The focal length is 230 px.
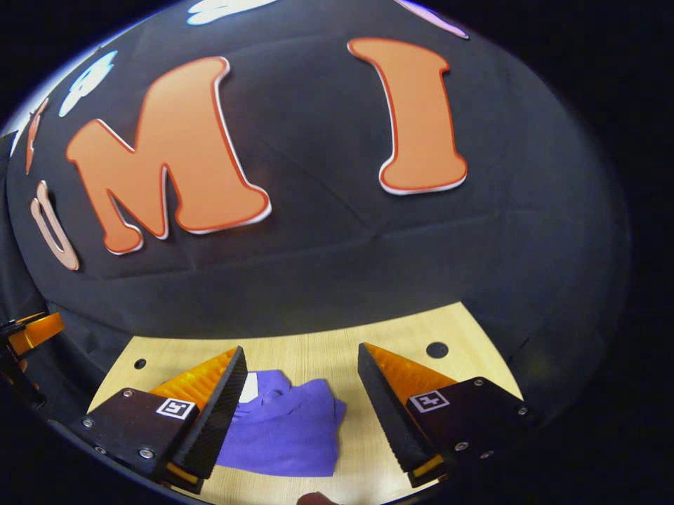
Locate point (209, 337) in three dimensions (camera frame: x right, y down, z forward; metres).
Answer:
(-0.342, 0.268, 0.507)

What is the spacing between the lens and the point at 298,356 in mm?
486

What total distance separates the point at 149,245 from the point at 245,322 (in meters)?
0.30

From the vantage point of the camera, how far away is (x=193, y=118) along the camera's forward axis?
19.2 cm

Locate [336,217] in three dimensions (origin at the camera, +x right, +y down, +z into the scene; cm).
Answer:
(0.1, -5.9, 33.5)

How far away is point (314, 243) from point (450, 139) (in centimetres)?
30.0

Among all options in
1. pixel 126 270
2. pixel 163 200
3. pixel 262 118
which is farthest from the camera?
pixel 126 270

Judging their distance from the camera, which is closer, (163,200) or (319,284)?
(163,200)

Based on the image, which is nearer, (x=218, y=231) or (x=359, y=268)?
(x=218, y=231)

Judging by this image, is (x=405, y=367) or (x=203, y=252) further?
(x=203, y=252)

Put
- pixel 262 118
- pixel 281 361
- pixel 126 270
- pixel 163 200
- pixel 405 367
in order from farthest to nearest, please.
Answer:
pixel 281 361 → pixel 126 270 → pixel 163 200 → pixel 262 118 → pixel 405 367

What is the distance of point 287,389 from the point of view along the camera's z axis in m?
0.38

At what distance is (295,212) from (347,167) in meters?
0.10

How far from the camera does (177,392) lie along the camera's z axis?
0.06 meters

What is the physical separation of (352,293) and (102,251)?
0.55 metres

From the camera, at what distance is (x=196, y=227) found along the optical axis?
11.41 inches

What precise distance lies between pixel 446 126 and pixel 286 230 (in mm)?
320

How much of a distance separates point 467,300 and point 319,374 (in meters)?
0.47

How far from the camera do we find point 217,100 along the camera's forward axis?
189 millimetres

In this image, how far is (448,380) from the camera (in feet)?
0.28

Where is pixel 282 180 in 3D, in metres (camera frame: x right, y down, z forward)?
(-0.069, -0.110, 0.281)

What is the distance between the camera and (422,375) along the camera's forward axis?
0.10m

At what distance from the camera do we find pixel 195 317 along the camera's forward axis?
443 millimetres
